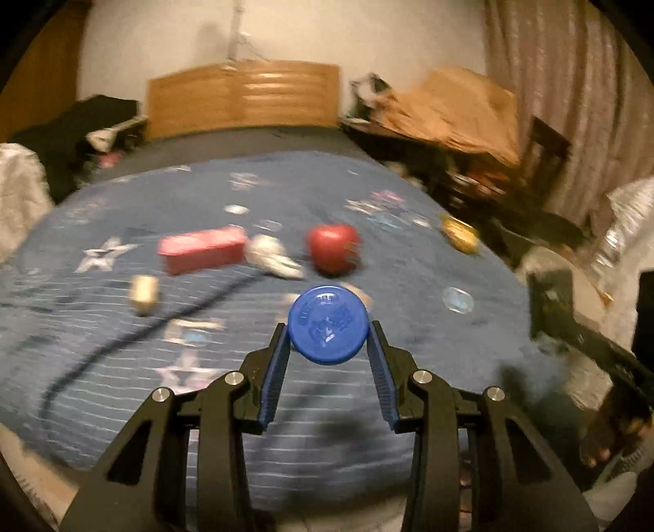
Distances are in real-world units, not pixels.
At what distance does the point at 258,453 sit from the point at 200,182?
73.5 centimetres

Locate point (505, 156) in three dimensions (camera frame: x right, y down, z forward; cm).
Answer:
(102.3, -66.6, 108.3)

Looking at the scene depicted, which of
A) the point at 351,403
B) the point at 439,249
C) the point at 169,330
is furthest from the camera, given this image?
the point at 439,249

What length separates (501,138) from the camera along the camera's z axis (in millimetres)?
1104

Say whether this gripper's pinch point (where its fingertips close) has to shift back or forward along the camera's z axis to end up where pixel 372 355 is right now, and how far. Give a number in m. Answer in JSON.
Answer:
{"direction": "back", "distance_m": 0.028}

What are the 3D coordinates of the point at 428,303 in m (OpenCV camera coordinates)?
(0.132, 0.044, 0.315)

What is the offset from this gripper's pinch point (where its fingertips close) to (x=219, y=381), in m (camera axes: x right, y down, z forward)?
(-0.037, 0.003, -0.057)

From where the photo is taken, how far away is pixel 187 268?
325mm

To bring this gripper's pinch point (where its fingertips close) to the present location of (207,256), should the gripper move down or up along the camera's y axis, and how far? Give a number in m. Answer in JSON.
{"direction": "up", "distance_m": 0.055}

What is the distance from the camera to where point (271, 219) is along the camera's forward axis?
48.8cm

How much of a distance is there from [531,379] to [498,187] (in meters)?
1.428

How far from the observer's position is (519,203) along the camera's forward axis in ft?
3.824

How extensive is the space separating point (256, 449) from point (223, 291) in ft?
0.674

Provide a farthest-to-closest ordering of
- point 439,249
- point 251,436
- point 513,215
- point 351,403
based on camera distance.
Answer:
point 513,215, point 439,249, point 351,403, point 251,436

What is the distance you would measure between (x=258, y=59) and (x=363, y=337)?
78.63 inches

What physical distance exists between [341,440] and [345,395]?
0.147 ft

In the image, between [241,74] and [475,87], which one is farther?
[241,74]

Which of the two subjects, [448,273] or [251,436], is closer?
[251,436]

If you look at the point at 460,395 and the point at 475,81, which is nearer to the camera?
the point at 460,395

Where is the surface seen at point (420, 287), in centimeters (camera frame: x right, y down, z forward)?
(13.1, 2.4, 34.3)

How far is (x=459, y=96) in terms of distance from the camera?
1.231 metres

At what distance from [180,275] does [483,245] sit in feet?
1.847

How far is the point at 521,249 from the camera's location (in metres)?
0.995

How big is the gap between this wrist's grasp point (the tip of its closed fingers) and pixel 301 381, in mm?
110

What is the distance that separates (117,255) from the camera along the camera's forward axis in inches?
13.80

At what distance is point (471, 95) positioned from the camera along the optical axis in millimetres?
1159

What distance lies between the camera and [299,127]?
5.105ft
